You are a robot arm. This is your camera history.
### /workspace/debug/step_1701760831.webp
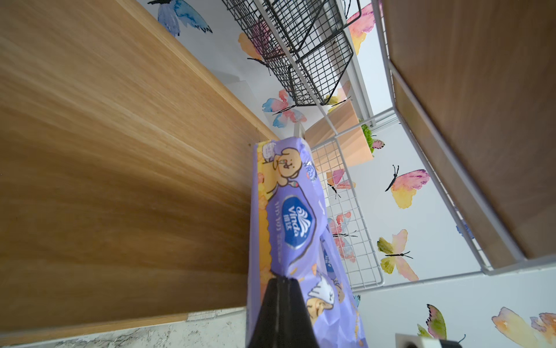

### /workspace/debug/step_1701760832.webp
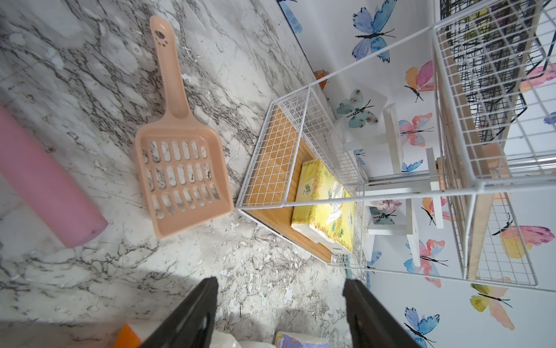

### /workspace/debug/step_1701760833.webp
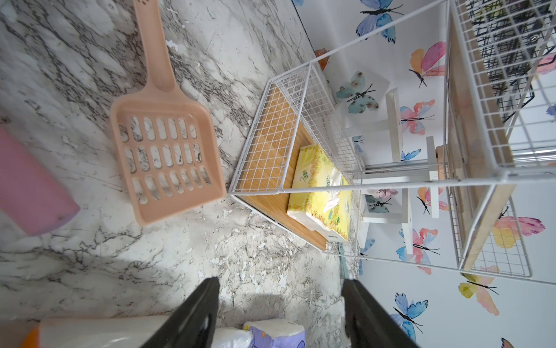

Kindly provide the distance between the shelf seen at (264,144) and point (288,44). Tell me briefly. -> The distance is about 22.6 cm.
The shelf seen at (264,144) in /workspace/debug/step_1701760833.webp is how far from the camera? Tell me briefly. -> Estimated at 27.9 cm.
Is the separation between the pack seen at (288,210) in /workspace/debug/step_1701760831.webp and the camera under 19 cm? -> yes
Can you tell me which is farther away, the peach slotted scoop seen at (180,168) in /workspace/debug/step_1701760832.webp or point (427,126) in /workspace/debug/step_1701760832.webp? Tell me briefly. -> Farther: point (427,126) in /workspace/debug/step_1701760832.webp
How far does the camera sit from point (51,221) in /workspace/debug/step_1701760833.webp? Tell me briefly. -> About 11.2 cm.
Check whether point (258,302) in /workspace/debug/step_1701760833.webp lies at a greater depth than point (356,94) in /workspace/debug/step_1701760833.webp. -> no
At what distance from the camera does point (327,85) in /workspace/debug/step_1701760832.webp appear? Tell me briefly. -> Looks like 57.7 cm.
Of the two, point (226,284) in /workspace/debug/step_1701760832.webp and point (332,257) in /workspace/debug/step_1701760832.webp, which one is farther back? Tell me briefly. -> I think point (332,257) in /workspace/debug/step_1701760832.webp.
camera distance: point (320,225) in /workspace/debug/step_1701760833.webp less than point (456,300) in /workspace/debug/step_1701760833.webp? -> yes
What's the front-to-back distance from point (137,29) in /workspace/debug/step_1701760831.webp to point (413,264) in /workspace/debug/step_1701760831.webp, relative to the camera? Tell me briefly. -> Close to 39.0 cm.
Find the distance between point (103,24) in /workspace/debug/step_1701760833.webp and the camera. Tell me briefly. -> The camera is 15.5 cm from point (103,24) in /workspace/debug/step_1701760833.webp.
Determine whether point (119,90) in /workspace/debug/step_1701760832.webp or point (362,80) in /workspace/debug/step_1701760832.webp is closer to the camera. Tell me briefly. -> Point (119,90) in /workspace/debug/step_1701760832.webp sits closer.
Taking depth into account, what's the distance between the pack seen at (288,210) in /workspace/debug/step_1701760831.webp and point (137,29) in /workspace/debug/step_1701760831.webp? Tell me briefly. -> Somewhere around 15.4 cm.
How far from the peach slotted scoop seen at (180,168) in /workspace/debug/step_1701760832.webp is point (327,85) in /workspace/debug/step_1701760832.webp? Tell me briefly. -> Straight line: 50.5 cm.
